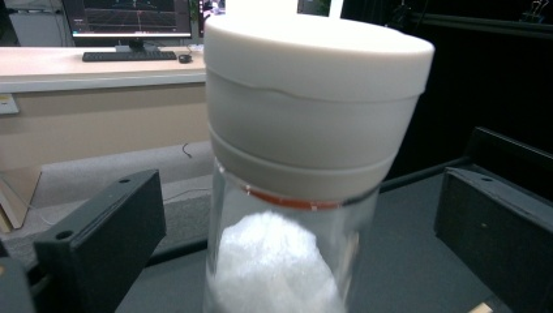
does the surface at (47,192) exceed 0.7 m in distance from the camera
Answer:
Yes.
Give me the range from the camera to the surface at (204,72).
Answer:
Approx. 1.44 m.
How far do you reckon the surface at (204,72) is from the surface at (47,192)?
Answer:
Approx. 1.23 m.
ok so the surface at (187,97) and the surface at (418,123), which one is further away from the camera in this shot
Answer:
The surface at (187,97).
